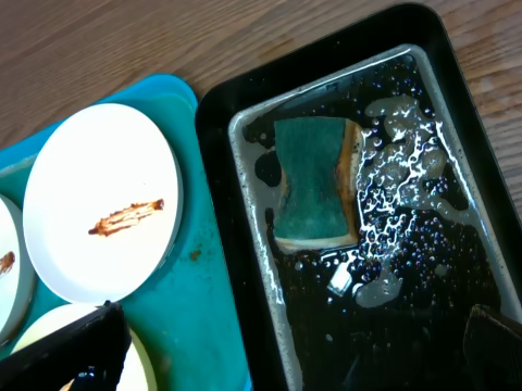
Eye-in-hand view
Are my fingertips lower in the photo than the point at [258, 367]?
No.
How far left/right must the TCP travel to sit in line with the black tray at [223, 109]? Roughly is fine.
Left: 6 cm.
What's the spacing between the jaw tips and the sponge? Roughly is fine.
Approx. 16 cm.
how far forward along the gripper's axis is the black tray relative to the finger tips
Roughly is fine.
Approx. 22 cm.
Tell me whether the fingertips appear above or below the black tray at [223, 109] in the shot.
Below.
